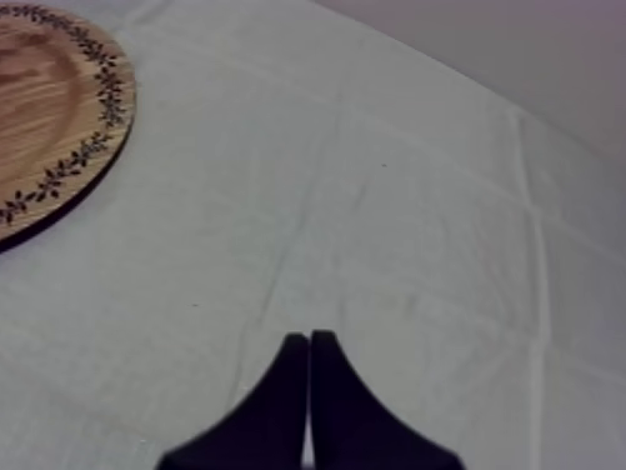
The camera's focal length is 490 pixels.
Work out which of the spot at pixel (x=255, y=410) and the spot at pixel (x=78, y=386) is closer to the camera.
the spot at pixel (x=255, y=410)
As seen in the photo, which lies farther from the camera: the spot at pixel (x=209, y=414) or the spot at pixel (x=476, y=440)?
the spot at pixel (x=476, y=440)
distance camera the spot at pixel (x=421, y=339)
(in centimeters)
32.3 centimeters
